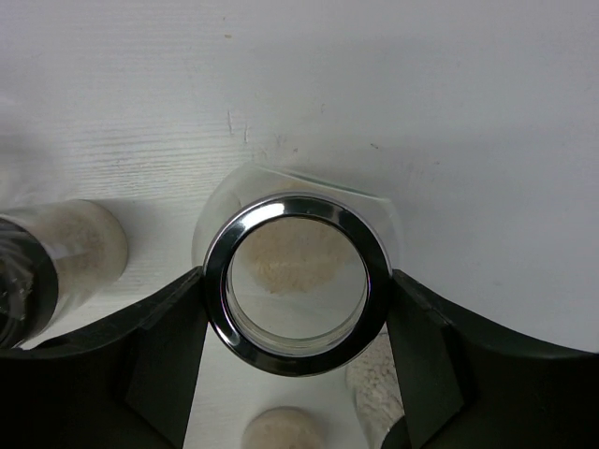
Checking: how far is the silver-rimmed jar @ (x=298, y=273) from my camera right now in m? Round it. Number only.
0.23
Measure how far the silver-rimmed jar @ (x=298, y=273) and pixel (x=317, y=162) are from each other. Give it in m. Round it. Number only.
0.08
From where this photo was taken, how far away is pixel (x=154, y=181) in m? Round it. Number only.
0.24
Q: distance between pixel (x=530, y=330) and pixel (x=154, y=181) in m? Round it. Number only.
0.30
quick q: pixel (x=260, y=36) under 0.13 metres from the cam? Yes or no?
no
How far into the scene is pixel (x=241, y=118), counting from the camera in m? Round it. Number only.
0.24
Find the depth of pixel (x=426, y=47). Give it in m. Round it. Number only.
0.25
Does pixel (x=530, y=330) sit beyond the 0.53 metres mark from the camera? Yes or no?
no
